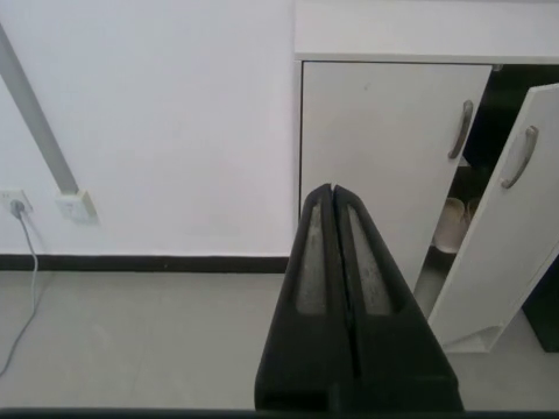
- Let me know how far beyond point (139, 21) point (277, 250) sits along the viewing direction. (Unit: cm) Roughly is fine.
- 34 cm.
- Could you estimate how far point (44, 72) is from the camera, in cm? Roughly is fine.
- 68 cm.
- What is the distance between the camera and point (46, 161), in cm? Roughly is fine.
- 78 cm.
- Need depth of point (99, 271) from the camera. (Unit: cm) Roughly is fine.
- 102 cm.
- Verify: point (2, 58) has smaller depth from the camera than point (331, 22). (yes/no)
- No.
